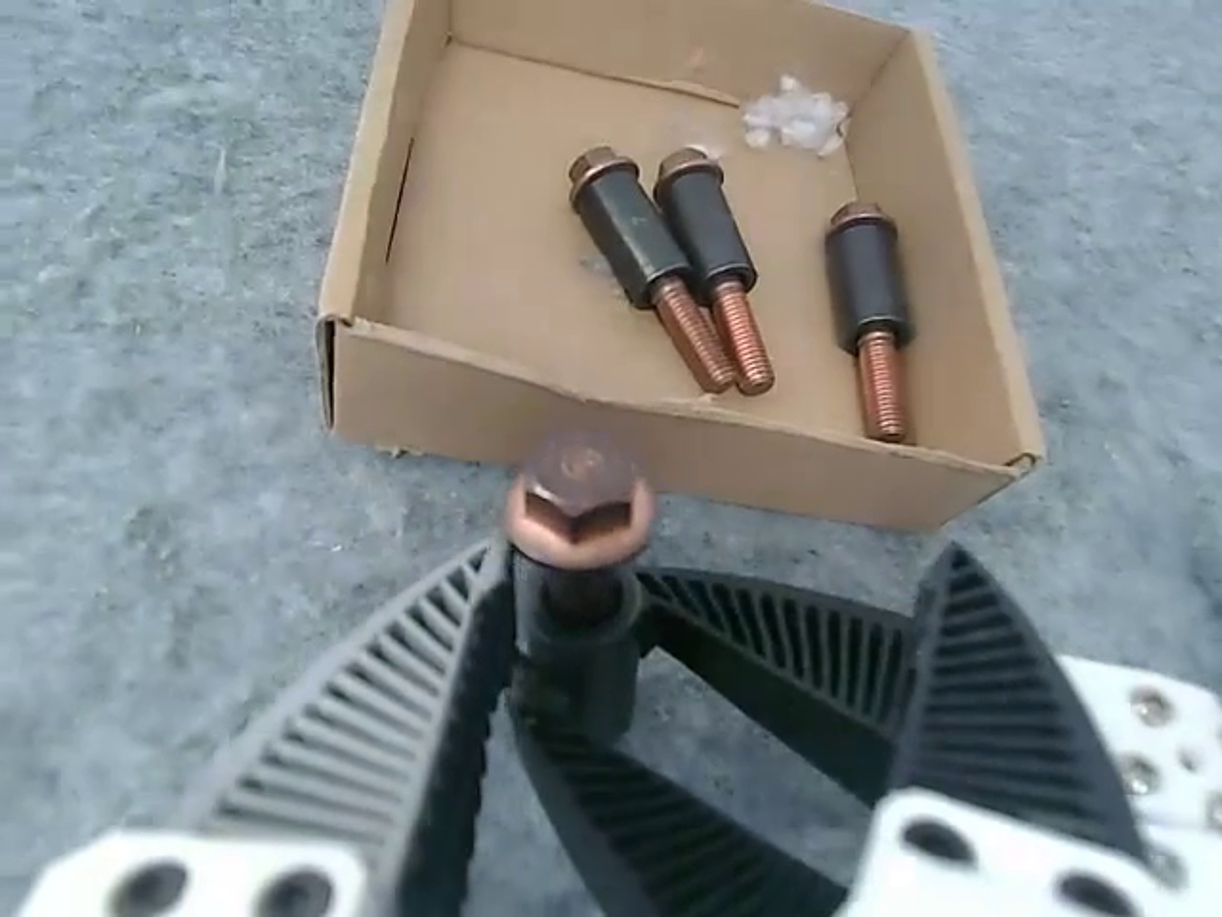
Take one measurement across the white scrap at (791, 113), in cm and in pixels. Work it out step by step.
Real span ≈ 3.3 cm
Opposite edges: (745, 108), (846, 120)
Span in the image = √((846 - 745)² + (120 - 108)²) = 102 px
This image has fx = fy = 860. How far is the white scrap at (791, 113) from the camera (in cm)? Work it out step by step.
Depth = focal length × real span / span in the image = 860 × 3.3 / 102 = 27.8 cm
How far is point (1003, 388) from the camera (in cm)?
19.6
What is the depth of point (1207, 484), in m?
0.25
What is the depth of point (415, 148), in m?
0.24
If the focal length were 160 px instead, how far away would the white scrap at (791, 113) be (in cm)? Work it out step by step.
Depth = focal length × real span / span in the image = 160 × 3.3 / 102 = 5.2 cm
